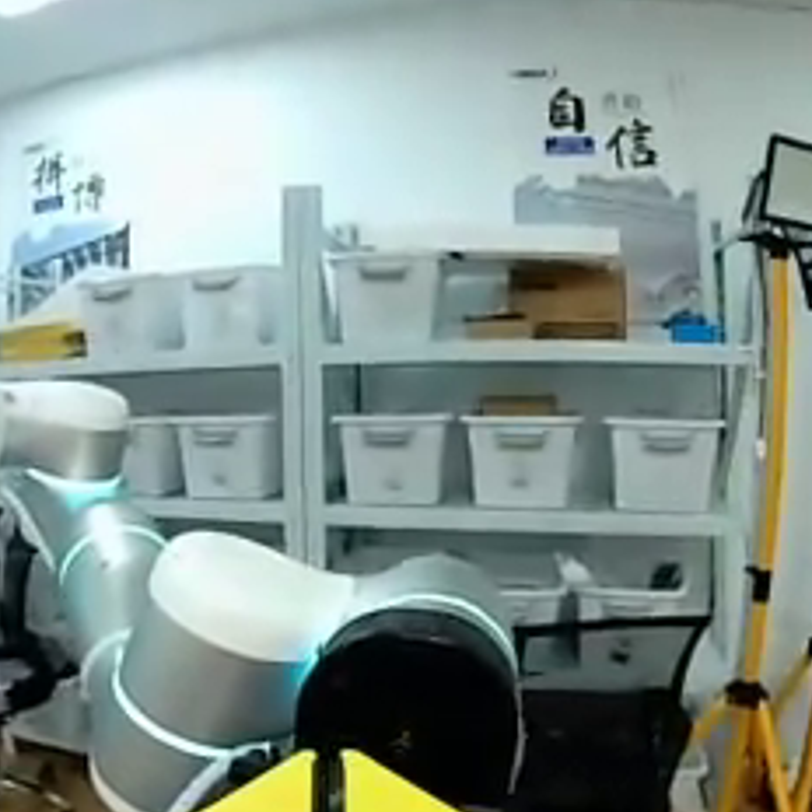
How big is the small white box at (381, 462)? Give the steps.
True size ~ 24.8 cm
Endpoints: (344, 462), (442, 462)
Apparent size = 442 - 344 = 98 px
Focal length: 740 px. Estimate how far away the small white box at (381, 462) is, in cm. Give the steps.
Distance from the camera = focal length * true size / apparent size = 740 * 24.8 / 98 = 187.3 cm
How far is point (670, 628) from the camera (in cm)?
128.4
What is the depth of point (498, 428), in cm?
175.7
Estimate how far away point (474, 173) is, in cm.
219.1
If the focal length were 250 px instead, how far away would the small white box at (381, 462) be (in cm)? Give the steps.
Distance from the camera = focal length * true size / apparent size = 250 * 24.8 / 98 = 63.3 cm
